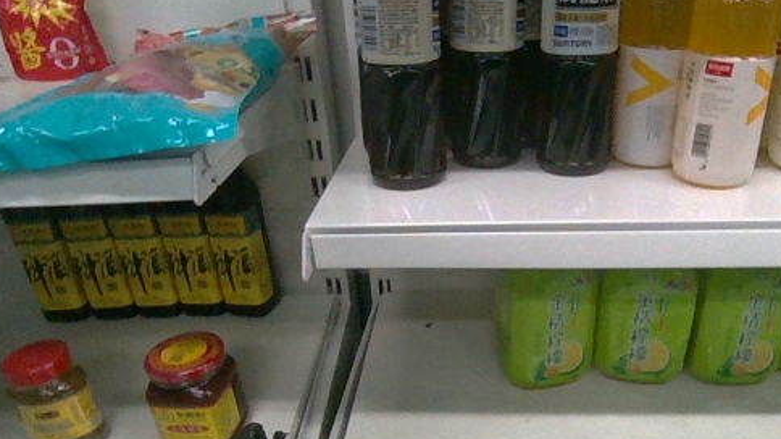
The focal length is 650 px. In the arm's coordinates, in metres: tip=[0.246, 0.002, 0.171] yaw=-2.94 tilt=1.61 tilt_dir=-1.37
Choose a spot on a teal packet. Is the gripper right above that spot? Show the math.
Teal packet: at (108, 100)
Spot straight below the gripper: below the image
Error right in the image ≈ -0.250 m
Error up in the image ≈ 0.368 m
Image right, in the arm's axes = (cos(yaw), sin(yaw)) = (cos(-2.94), sin(-2.94)) = (-0.980, -0.200)
Image up, in the arm's axes = (-sin(yaw), cos(yaw)) = (0.200, -0.980)
Move = error right × image right + error up × image up = -0.250 × (-0.980, -0.200) + 0.368 × (0.200, -0.980) = (0.319, -0.311) m
New position = tip + move = (0.246, 0.002) + (0.319, -0.311) = (0.565, -0.309) m
Distance to move = √(0.319² + (-0.311)²) = 0.446 m
Lined up (within 0.02 m)? 0.446 ≥ 0.02, so no
